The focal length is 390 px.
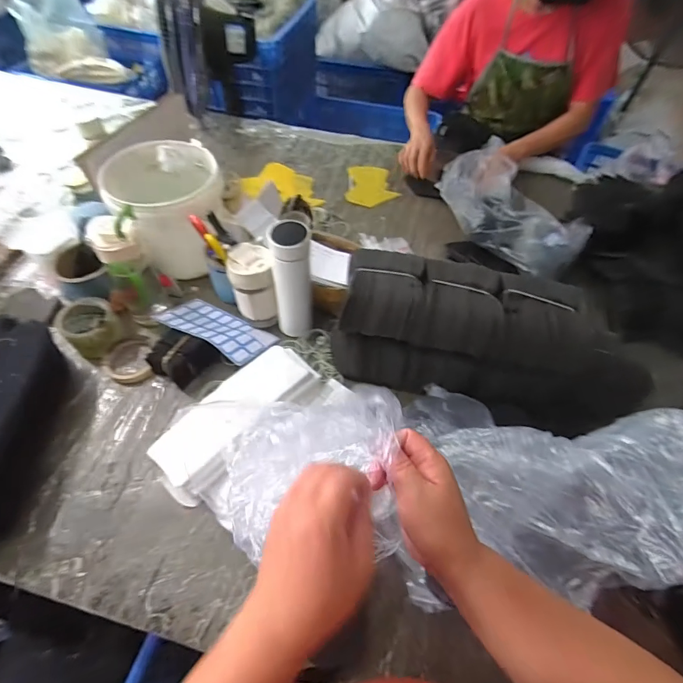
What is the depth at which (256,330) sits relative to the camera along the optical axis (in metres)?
0.757

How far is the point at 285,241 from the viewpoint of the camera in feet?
1.938

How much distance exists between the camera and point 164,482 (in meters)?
0.587

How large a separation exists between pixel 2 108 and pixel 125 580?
1492 mm

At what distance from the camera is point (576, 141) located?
5.970ft

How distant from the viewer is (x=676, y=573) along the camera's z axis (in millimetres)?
281

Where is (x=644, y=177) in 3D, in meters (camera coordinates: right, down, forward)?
(1.115, -0.603, 1.448)

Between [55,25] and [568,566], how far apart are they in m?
2.978

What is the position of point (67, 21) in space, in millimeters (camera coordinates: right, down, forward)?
(-1411, -1648, 2026)

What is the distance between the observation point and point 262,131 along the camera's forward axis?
3.830 ft

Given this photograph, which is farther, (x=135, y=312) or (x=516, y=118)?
(x=516, y=118)

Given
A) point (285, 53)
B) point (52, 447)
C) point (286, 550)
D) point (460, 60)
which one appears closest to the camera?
point (286, 550)

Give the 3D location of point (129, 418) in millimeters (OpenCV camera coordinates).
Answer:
(-352, 128, 652)

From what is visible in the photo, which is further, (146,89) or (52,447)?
(146,89)

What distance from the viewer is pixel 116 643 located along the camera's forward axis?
627mm

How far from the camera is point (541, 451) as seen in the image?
393mm

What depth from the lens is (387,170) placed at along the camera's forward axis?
106.5 cm

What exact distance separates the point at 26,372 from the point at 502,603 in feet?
2.216

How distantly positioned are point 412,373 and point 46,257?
0.693 m

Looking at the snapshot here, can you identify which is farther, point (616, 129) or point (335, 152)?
point (616, 129)

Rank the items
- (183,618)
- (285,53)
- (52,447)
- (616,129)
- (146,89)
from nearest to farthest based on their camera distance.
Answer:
(183,618), (52,447), (285,53), (616,129), (146,89)

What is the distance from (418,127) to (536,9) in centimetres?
34.0

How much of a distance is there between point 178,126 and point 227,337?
55.8 centimetres
